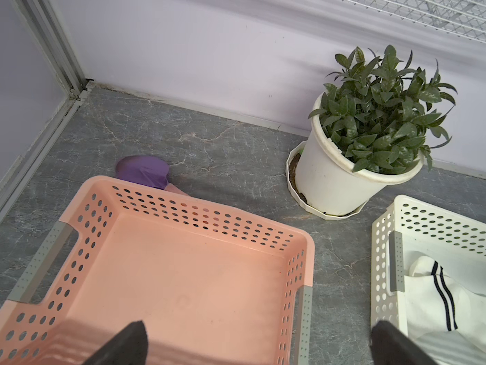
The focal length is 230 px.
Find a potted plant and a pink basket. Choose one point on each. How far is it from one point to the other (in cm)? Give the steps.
Potted plant: pixel (373, 117), depth ≈ 31.2 cm
Pink basket: pixel (176, 262), depth ≈ 33.8 cm
Difference across the image ≈ 33.3 cm
Depth difference = 33.8 − 31.2 = 2.6 cm
Total distance = √(difference across the image² + depth difference²) = √(33.3² + 2.6²) = 33.4 cm
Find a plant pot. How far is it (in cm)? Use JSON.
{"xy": [335, 188], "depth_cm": 34.7}
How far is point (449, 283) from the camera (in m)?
0.363
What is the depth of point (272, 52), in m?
0.413
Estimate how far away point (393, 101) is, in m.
0.294
